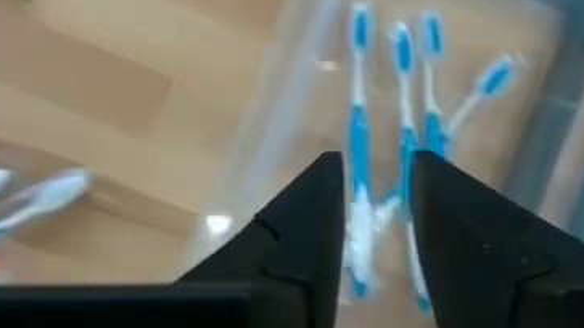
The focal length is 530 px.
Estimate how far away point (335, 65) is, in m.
0.339
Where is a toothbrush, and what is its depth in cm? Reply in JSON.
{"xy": [60, 188], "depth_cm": 31.2}
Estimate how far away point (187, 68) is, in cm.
33.2
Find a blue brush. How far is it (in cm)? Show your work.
Location: (361, 28)
Endpoints: (359, 296), (363, 4)
Size in pixels = √((363 - 359)² + (296 - 4)²) = 292 px
Real size ≈ 18.9 cm
Distance = focal length · real size / size in pixels = 530 · 18.9 / 292 = 34.3 cm
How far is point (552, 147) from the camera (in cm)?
35.0
